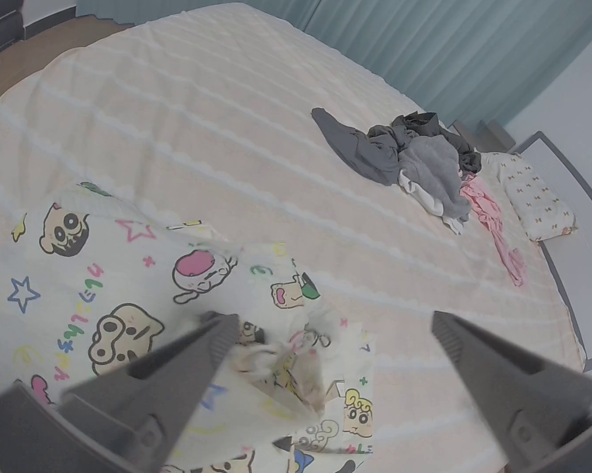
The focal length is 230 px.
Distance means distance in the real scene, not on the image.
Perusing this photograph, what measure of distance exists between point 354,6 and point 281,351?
4.919 feet

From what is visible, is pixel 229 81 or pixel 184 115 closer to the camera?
pixel 184 115

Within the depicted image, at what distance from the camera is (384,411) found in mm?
199

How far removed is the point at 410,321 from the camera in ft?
0.896

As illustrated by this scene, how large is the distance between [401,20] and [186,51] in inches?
49.15

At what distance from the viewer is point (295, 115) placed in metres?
0.396

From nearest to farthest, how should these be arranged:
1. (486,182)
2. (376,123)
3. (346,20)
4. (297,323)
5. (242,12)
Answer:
(297,323), (376,123), (242,12), (486,182), (346,20)

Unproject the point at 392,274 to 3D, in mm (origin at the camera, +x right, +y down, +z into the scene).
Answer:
(134, 56, 302)

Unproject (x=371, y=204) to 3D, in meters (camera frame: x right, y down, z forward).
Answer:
(0.124, -0.052, 0.360)

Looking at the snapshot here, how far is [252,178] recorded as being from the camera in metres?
0.284

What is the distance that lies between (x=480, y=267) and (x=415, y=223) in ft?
0.716

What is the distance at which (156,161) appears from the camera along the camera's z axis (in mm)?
236

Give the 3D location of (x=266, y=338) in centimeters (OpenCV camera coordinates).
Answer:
(-2.2, 7.3, 16.0)

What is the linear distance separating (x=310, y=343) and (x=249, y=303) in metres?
0.055

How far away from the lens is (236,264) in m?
0.181

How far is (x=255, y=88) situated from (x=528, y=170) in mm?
1621

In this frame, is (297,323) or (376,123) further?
(376,123)

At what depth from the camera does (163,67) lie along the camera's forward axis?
31.4cm

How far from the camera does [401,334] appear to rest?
258 mm

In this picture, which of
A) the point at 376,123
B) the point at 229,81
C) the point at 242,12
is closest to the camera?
the point at 229,81

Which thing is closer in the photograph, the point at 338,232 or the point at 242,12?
the point at 338,232

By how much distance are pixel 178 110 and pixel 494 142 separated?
1978 millimetres

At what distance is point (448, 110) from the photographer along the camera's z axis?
1262mm
